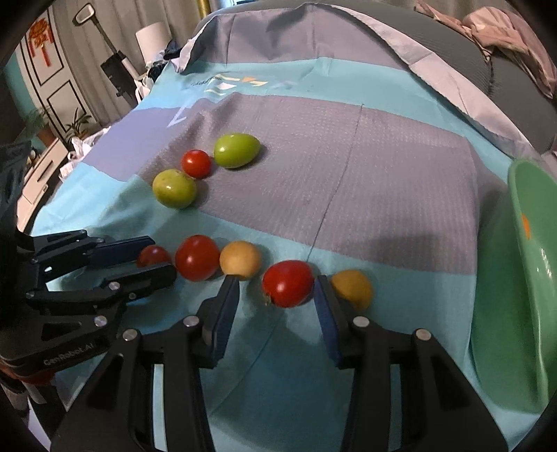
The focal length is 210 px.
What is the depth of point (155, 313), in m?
0.121
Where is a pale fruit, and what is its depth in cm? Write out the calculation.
Position in the image: (239, 260)
Edges: (220, 253), (261, 266)
Size in pixels = √((261 − 220)² + (266 − 253)²) = 43 px
Actual size ≈ 2.6 cm
Depth = focal length × actual size ÷ size in pixels = 210 × 2.6 ÷ 43 = 12.7 cm
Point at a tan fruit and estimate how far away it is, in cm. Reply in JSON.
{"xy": [351, 288], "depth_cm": 10.3}
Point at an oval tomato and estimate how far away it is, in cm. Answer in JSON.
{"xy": [287, 283], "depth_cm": 10.8}
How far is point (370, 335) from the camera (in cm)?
6.7
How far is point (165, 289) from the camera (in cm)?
13.4
